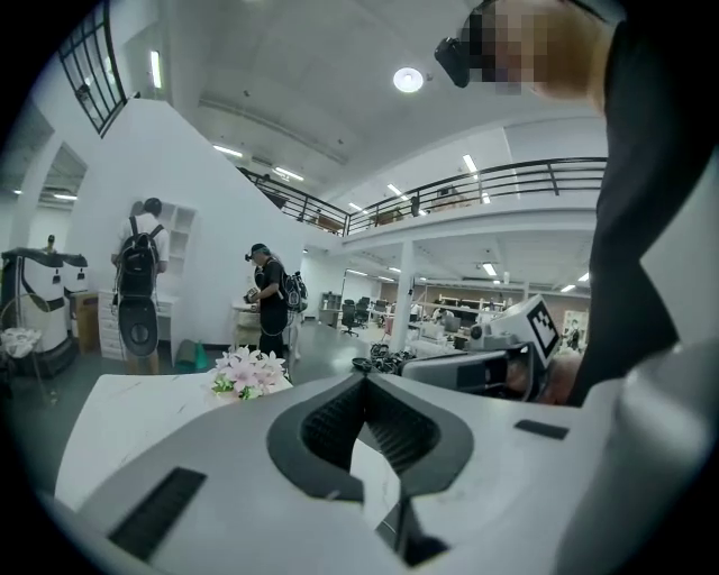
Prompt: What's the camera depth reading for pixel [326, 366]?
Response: Roughly 2.36 meters.

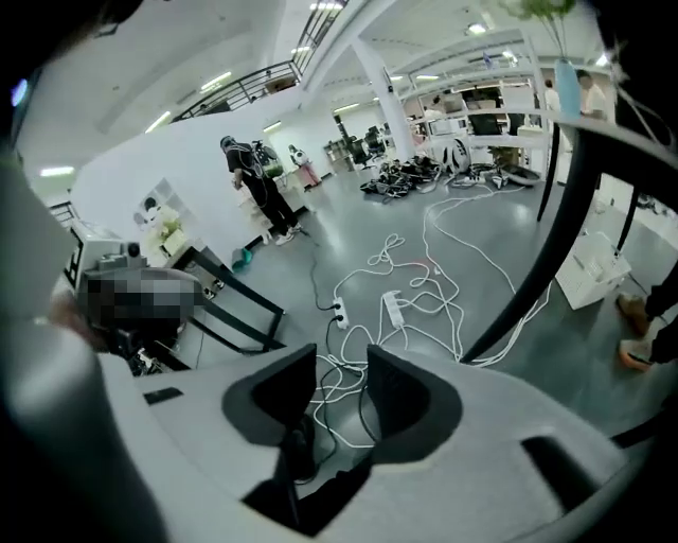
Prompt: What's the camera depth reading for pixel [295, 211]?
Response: Roughly 2.84 meters.

